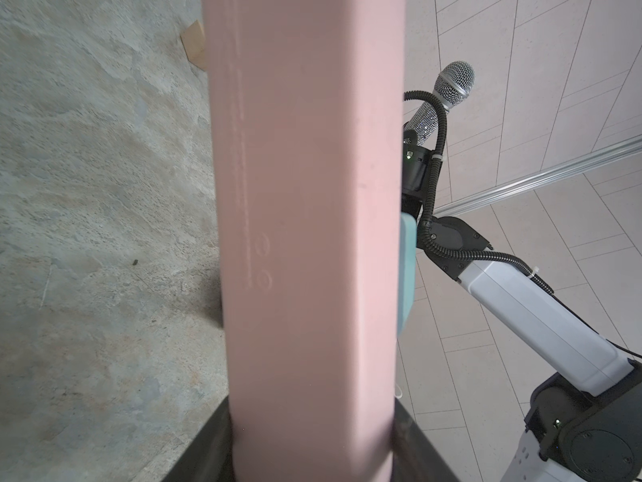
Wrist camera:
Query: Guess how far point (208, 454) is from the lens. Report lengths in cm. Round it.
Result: 6 cm
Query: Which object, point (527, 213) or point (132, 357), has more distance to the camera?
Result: point (527, 213)
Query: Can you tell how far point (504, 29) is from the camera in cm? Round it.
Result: 55 cm
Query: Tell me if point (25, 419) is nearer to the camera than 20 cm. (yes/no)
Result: yes
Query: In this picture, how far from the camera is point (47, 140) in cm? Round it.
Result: 16 cm
